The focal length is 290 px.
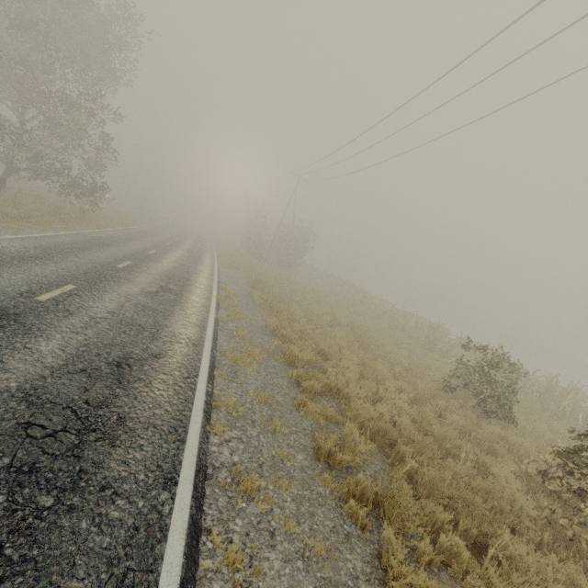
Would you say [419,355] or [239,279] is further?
[239,279]

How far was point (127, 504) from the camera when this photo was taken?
9.57 feet

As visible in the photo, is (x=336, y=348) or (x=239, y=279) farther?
(x=239, y=279)

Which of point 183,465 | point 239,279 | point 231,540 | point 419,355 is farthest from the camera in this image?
point 239,279

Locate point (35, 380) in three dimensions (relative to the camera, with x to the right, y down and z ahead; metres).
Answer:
(-3.51, 1.18, 3.99)

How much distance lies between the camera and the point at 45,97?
680 inches

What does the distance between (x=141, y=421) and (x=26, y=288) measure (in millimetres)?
4977

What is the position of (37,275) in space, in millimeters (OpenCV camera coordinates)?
(-6588, -483, 7543)

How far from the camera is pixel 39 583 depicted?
2.14m

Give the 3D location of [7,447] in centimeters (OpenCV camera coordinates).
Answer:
(-291, 157, 299)

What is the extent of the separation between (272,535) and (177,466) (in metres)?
1.36

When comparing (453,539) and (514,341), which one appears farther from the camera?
(514,341)

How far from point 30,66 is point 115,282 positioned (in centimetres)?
1593

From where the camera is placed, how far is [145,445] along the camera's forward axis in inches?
145

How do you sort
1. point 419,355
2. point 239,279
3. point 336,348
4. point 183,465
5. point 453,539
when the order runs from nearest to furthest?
1. point 183,465
2. point 453,539
3. point 336,348
4. point 419,355
5. point 239,279

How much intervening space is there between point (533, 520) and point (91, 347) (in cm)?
805

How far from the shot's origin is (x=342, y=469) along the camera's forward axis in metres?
4.84

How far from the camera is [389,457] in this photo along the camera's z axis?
5812 millimetres

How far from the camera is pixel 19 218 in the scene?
14.2 m

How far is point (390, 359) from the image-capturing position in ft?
40.4

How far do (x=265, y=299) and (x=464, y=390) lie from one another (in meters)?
9.64
